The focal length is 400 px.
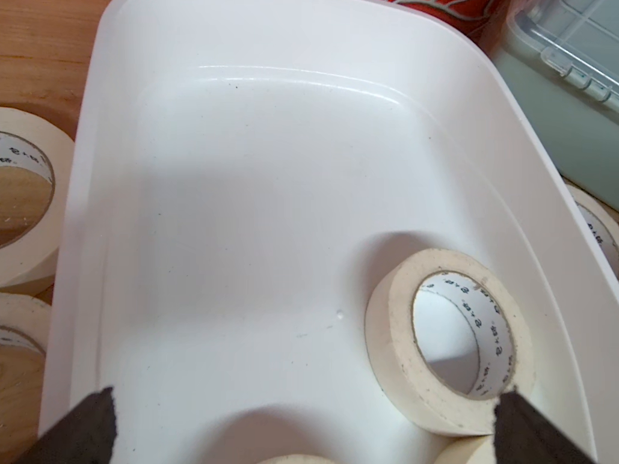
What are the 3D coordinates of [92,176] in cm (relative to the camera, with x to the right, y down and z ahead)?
(-10.8, -2.7, 19.7)

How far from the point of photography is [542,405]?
1.076 ft

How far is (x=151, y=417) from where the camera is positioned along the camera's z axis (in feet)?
0.80

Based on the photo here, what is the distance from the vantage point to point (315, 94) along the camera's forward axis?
38.1cm

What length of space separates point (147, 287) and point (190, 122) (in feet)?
0.44

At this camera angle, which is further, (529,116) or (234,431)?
(529,116)

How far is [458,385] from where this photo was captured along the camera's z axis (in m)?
0.31

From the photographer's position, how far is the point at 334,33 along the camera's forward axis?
352 millimetres

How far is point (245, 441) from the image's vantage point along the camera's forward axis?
25.3 cm

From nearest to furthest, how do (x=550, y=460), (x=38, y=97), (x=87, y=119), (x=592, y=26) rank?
(x=550, y=460) → (x=87, y=119) → (x=38, y=97) → (x=592, y=26)

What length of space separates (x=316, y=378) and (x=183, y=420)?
0.281ft

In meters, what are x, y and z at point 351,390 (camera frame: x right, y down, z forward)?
(0.028, 0.097, 0.286)

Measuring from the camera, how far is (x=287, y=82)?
377 millimetres

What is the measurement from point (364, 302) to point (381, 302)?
0.088 feet

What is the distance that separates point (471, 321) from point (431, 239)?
0.07 meters

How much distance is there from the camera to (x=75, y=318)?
169mm

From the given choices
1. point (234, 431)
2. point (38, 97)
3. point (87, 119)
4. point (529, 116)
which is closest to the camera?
point (87, 119)

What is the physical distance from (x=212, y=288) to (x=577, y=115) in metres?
0.35

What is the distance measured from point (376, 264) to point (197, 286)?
141 millimetres

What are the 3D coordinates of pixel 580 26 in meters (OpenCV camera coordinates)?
(0.233, -0.167, 0.338)

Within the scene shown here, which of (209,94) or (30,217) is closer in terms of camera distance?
(30,217)

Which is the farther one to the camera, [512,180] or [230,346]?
[512,180]

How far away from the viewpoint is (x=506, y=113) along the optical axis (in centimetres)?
34.6
